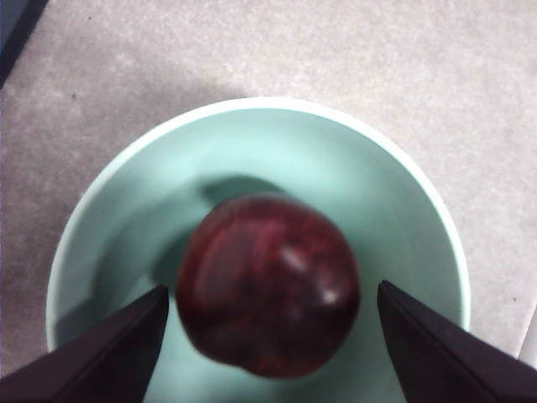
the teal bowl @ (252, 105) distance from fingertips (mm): 60
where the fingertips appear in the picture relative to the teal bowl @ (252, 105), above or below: below
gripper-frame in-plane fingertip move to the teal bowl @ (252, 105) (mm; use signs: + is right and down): [-8, -58]
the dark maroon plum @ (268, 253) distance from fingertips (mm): 22
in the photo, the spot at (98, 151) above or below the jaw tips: above
